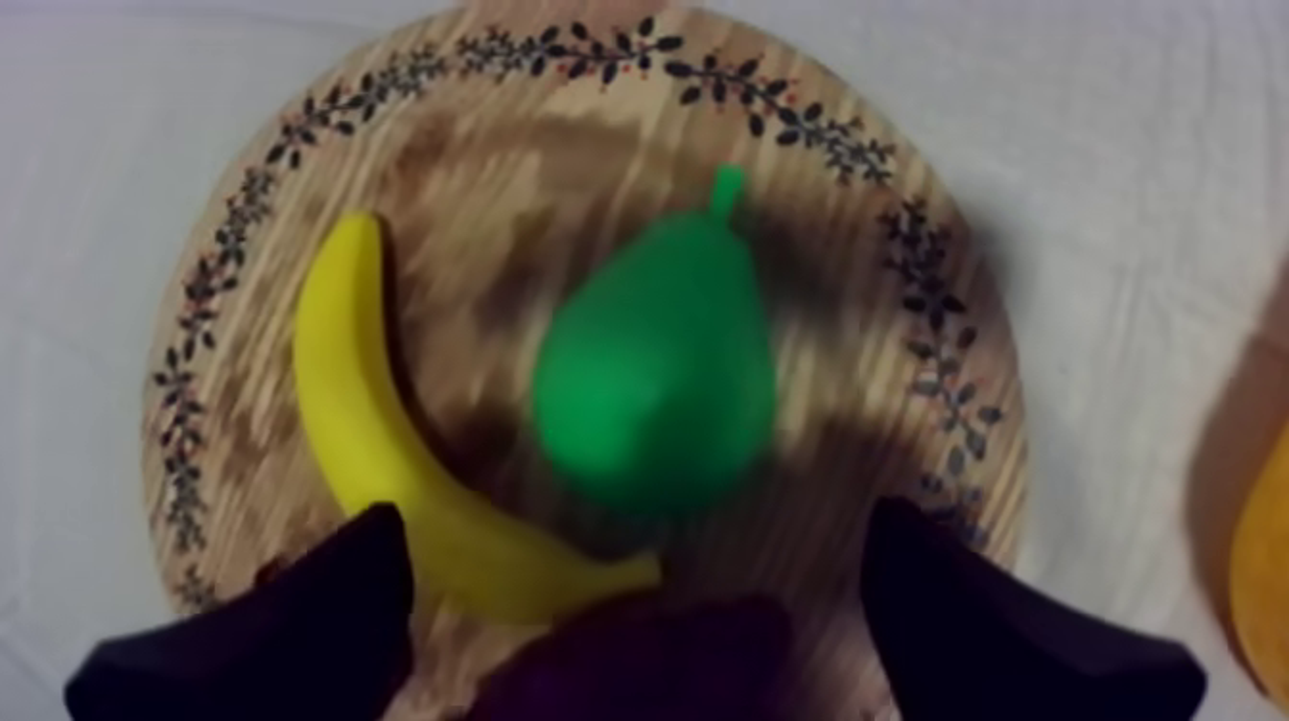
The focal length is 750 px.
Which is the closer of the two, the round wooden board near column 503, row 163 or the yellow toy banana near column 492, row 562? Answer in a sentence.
Out of the round wooden board near column 503, row 163 and the yellow toy banana near column 492, row 562, closest to the camera is the yellow toy banana.
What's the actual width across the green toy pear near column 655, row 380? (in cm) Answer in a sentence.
Side to side, the width of the green toy pear near column 655, row 380 is about 6.0 cm.
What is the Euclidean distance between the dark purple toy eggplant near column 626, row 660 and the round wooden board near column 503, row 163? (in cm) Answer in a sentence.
Measured point to point, the dark purple toy eggplant near column 626, row 660 and the round wooden board near column 503, row 163 are 15.6 cm apart.
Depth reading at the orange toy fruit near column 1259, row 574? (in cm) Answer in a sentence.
The range from the camera to the orange toy fruit near column 1259, row 574 is 17.9 cm.
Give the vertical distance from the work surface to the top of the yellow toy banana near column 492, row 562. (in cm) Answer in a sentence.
Measured up from the work surface, the highest point of the yellow toy banana near column 492, row 562 is at 3.5 cm.
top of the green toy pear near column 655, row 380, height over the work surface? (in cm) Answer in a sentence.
Measured up from the work surface, the highest point of the green toy pear near column 655, row 380 is at 5.4 cm.
